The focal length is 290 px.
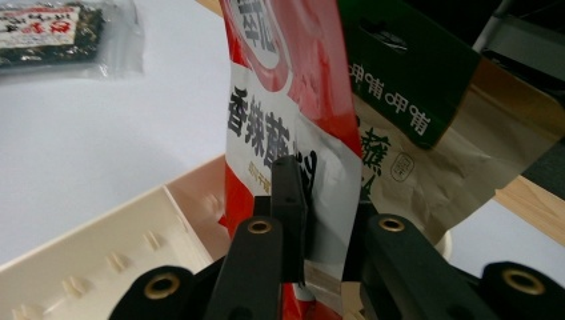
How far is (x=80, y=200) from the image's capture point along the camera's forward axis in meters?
0.234

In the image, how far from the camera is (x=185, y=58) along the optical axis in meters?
0.372

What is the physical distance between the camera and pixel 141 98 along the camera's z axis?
319mm

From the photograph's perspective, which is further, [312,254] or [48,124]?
[48,124]

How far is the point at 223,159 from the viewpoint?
207 mm

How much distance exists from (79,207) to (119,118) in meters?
0.105

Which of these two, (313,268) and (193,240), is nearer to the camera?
(313,268)

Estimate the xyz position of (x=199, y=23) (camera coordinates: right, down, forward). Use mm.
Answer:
(-125, -206, 434)

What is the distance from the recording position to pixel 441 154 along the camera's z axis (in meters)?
0.112

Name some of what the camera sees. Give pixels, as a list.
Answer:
- packet (287,80)

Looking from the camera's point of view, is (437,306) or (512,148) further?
(512,148)

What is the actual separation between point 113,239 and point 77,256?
0.020 m

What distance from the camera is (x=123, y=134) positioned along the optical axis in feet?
0.928

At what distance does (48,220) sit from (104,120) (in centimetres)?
11.3

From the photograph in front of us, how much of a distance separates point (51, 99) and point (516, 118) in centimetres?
39.1

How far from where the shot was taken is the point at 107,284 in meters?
0.190

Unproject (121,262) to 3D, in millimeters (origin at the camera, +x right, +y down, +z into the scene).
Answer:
(-108, 68, 193)

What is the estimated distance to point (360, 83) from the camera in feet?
0.434
